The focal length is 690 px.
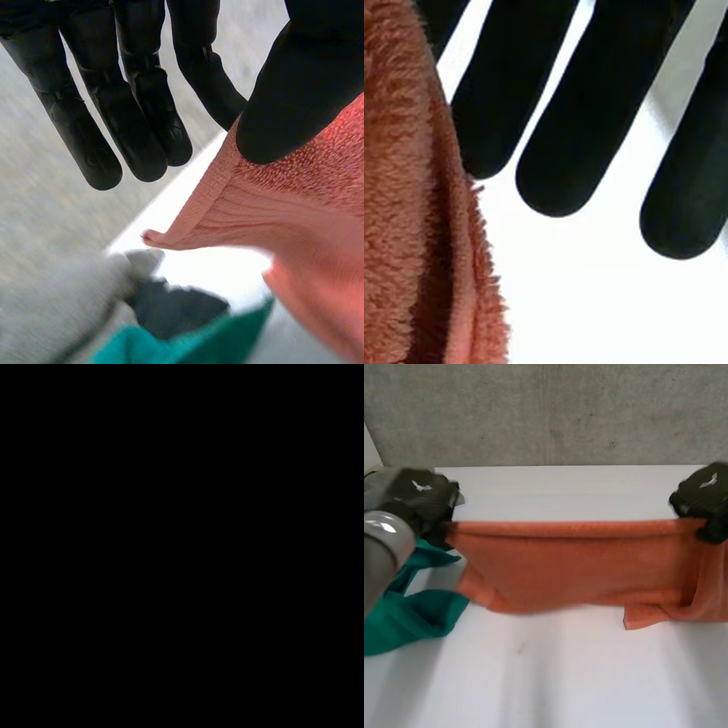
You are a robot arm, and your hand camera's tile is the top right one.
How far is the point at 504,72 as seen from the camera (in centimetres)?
13.7

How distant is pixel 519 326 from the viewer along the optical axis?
418 millimetres

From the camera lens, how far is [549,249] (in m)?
0.478

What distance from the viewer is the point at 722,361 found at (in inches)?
22.77

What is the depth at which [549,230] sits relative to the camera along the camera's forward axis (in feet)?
1.603

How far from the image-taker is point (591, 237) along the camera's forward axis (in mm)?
523

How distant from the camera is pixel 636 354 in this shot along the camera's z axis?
494mm

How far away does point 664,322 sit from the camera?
0.541 metres

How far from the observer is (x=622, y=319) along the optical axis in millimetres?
503
